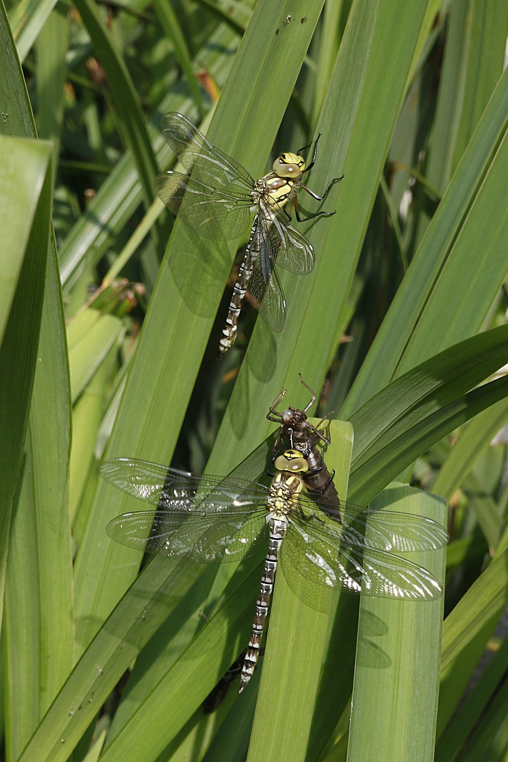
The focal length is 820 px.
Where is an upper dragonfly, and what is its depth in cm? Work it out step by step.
Pixel: (233, 209)
Edge pixels: (175, 113), (285, 318)
Size in pixels = √((285 - 175)² + (318 - 113)²) = 233 px
Physical size ≈ 6.7 cm
Depth = focal length × physical size / size in pixels = 820 × 6.7 / 233 = 23.6 cm
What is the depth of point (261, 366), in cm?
20.5
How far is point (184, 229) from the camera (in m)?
0.209
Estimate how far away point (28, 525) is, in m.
0.203
